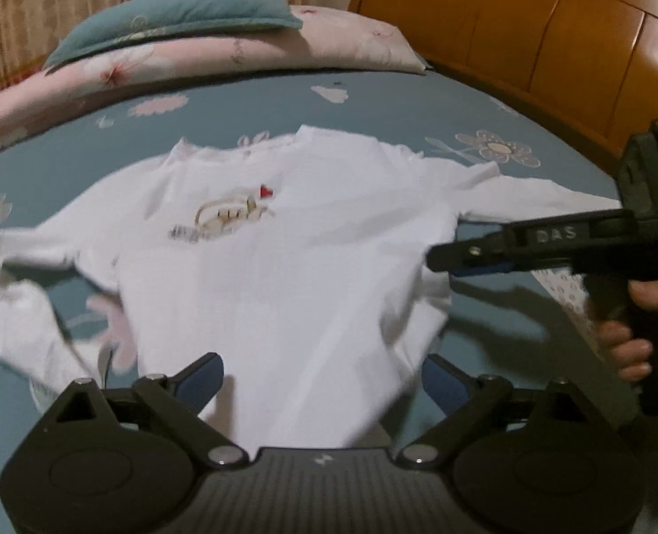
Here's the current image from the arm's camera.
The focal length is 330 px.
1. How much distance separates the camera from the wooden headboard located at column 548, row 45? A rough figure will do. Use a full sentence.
The distance between the lens and the wooden headboard located at column 548, row 45 is 571 mm.
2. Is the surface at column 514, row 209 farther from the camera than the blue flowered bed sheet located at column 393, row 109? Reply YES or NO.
NO
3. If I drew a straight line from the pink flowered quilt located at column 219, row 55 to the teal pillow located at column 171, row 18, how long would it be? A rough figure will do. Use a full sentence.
Between the pink flowered quilt located at column 219, row 55 and the teal pillow located at column 171, row 18, the distance is 178 mm.
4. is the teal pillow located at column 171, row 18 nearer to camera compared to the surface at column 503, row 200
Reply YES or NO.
NO
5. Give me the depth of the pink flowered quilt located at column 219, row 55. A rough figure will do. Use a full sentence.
The z-distance from the camera to the pink flowered quilt located at column 219, row 55 is 674 mm.
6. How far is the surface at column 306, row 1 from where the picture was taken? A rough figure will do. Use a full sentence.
The depth of the surface at column 306, row 1 is 1836 mm.
